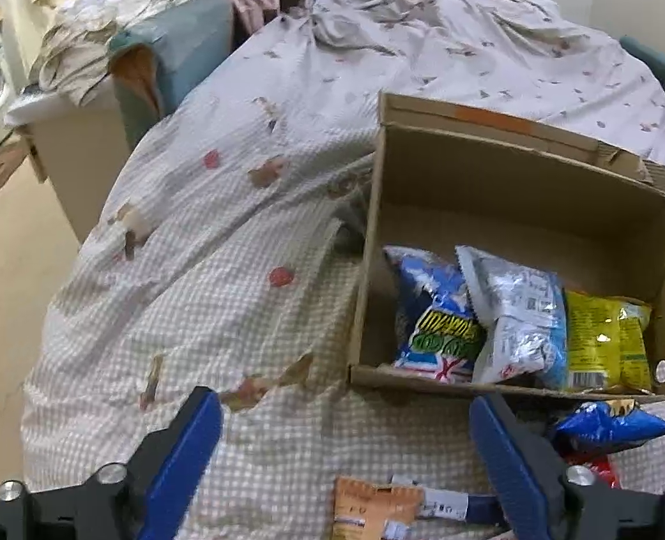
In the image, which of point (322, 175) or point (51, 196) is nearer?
point (322, 175)

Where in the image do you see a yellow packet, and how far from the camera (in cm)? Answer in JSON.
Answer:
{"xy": [608, 343], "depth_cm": 26.9}

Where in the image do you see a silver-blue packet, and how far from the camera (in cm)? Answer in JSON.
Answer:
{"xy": [522, 317], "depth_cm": 26.9}

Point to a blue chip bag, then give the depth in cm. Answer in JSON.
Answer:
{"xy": [608, 426], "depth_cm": 18.1}

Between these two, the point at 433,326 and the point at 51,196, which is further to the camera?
the point at 51,196

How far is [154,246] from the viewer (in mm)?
367

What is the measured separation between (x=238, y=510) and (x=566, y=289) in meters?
0.340

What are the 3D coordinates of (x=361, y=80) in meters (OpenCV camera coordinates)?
(0.054, -0.374, 0.713)

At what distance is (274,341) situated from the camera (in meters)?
0.314

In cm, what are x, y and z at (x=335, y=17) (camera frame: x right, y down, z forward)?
(0.3, -71.7, 95.2)

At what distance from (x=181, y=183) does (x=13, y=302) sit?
3.669 ft

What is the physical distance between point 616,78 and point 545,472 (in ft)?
3.942

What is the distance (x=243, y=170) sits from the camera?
42.0cm

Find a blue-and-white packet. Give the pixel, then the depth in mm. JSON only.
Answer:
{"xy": [435, 323], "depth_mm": 266}

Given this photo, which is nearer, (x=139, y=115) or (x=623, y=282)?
(x=623, y=282)

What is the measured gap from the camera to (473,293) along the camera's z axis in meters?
0.284

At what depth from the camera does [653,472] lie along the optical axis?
217mm

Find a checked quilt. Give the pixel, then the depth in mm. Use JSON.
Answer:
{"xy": [228, 279], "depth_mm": 347}

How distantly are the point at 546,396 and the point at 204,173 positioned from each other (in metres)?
0.396

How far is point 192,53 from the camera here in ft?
1.568

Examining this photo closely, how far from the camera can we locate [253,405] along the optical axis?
0.891 ft

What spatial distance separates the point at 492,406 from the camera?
0.324 ft
